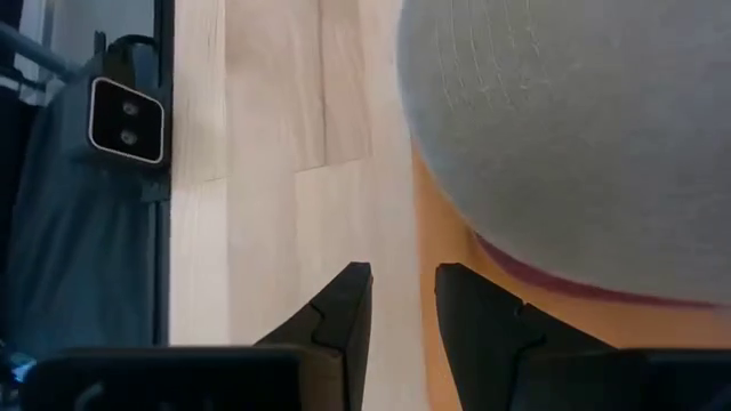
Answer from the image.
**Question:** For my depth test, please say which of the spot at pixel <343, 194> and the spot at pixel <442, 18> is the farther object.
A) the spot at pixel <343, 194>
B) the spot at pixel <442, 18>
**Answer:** A) the spot at pixel <343, 194>

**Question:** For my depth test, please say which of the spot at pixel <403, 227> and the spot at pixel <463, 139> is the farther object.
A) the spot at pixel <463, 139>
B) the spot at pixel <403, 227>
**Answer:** B) the spot at pixel <403, 227>

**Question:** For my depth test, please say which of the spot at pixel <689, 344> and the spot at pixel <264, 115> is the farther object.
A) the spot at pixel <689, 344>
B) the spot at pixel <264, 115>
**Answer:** B) the spot at pixel <264, 115>

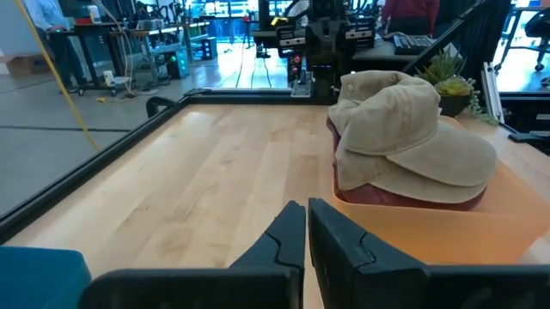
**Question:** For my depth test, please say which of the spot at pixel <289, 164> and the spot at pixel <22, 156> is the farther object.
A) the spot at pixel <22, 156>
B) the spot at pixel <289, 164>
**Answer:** A) the spot at pixel <22, 156>

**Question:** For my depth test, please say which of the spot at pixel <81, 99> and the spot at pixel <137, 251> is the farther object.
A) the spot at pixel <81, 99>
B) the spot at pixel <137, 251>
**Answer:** A) the spot at pixel <81, 99>

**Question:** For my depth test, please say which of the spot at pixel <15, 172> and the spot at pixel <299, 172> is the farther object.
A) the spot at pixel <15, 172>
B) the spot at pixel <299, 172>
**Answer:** A) the spot at pixel <15, 172>

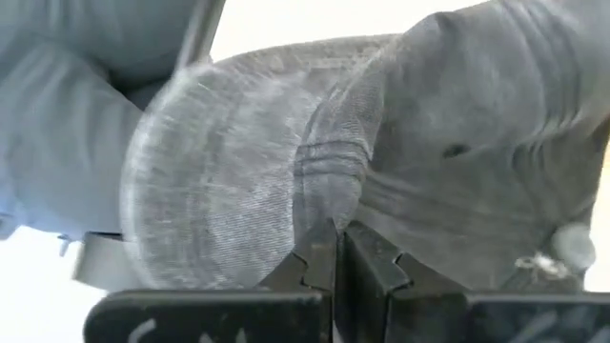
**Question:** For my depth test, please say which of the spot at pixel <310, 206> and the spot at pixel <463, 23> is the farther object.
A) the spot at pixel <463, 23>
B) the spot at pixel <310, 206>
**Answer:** A) the spot at pixel <463, 23>

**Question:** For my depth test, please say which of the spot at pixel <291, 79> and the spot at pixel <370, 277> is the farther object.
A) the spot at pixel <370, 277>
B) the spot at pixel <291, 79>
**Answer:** B) the spot at pixel <291, 79>

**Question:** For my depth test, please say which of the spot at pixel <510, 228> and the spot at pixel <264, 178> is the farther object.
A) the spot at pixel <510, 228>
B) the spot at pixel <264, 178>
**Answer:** A) the spot at pixel <510, 228>

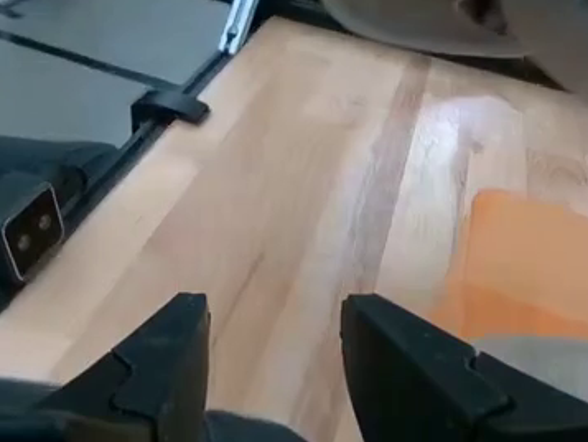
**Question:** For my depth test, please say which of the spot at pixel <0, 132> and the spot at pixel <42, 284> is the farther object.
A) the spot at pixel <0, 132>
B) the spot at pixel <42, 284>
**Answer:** A) the spot at pixel <0, 132>

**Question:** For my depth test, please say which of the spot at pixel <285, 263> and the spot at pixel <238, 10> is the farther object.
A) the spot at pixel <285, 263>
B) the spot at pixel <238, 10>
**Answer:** B) the spot at pixel <238, 10>

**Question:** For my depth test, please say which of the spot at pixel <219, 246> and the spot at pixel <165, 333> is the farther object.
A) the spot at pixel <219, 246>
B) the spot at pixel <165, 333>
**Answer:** A) the spot at pixel <219, 246>

